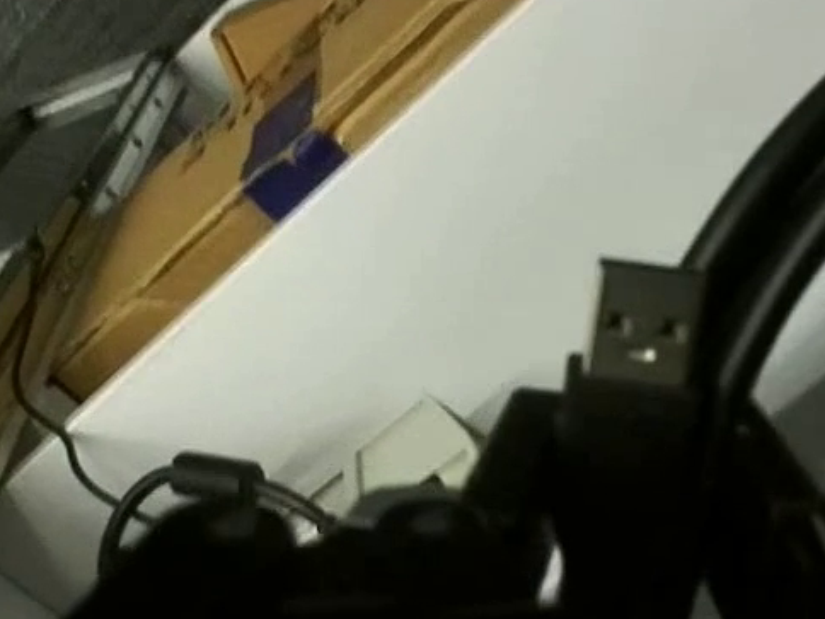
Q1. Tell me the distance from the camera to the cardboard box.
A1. 58.1 cm or so.

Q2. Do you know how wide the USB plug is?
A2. About 1.3 cm.

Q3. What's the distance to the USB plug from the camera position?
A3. The USB plug sits about 15.7 cm away.

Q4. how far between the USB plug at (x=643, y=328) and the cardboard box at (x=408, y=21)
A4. Close to 45.6 cm.

